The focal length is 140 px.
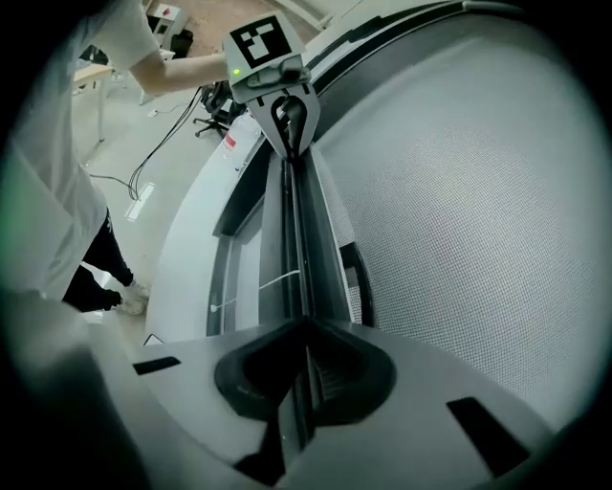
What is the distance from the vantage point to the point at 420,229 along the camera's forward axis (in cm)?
14.7

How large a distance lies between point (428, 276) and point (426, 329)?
0.064 metres

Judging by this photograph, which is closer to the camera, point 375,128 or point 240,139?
point 375,128

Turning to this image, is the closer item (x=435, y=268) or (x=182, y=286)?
(x=435, y=268)

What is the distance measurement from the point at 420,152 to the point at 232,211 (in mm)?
726

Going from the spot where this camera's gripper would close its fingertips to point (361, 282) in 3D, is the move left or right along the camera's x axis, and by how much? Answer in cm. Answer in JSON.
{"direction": "right", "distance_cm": 6.7}

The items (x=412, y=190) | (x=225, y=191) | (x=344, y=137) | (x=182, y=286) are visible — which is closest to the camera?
(x=412, y=190)

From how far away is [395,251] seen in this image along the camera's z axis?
163 millimetres

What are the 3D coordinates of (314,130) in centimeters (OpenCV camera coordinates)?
(0.9, -17.1, 18.3)

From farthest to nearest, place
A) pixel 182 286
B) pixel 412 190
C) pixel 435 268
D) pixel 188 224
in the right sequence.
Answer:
pixel 188 224 → pixel 182 286 → pixel 412 190 → pixel 435 268

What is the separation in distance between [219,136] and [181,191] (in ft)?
3.733

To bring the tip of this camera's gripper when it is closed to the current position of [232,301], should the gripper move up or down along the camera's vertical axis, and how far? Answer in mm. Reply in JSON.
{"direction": "down", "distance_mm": 225}

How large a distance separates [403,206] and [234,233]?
846 millimetres

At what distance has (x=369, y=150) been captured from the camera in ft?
0.758

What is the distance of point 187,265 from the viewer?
0.637m

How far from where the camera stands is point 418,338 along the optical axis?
126mm

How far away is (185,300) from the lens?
574mm

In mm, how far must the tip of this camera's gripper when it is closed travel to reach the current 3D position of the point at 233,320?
651

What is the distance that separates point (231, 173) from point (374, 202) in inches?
47.03

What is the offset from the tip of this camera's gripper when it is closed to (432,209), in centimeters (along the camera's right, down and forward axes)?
(15.7, -9.6, 3.3)

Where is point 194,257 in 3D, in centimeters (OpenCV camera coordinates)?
(-62.4, 7.1, 67.3)

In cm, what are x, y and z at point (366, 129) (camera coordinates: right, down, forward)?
(12.6, -24.7, 24.9)

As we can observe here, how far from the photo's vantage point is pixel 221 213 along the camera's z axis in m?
0.656

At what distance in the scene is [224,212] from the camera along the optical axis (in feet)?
2.143

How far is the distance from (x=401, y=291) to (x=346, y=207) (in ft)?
0.507

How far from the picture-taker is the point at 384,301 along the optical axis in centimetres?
15.7

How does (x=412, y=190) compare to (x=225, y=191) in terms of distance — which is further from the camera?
(x=225, y=191)
